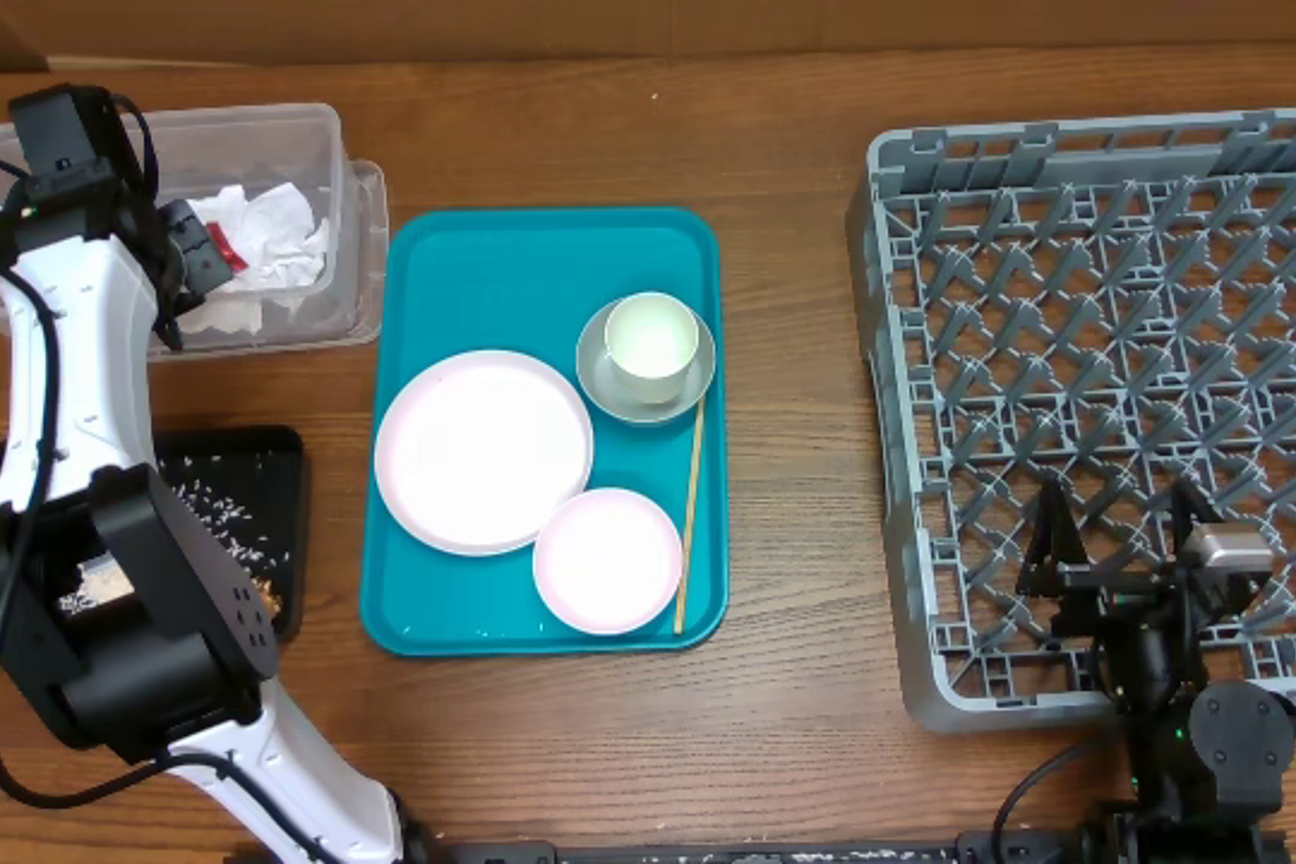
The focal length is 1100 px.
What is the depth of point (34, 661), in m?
0.470
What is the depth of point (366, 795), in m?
0.667
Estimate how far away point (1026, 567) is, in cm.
73.9
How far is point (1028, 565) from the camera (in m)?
0.737
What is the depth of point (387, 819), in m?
0.674
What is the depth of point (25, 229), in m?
0.585
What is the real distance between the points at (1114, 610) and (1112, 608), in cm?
0.2
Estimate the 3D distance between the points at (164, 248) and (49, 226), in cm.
6.2
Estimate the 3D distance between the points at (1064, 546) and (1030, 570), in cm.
4.6
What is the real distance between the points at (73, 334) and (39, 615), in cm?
14.3
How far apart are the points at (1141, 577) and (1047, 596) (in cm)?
5.9
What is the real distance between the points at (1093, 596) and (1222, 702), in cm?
10.5
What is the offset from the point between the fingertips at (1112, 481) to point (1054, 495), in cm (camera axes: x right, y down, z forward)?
-4.7, 0.8, -2.4
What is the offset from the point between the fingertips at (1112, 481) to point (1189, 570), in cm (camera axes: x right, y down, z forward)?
5.1, 6.0, -0.4
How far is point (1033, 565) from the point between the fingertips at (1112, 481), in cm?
8.2
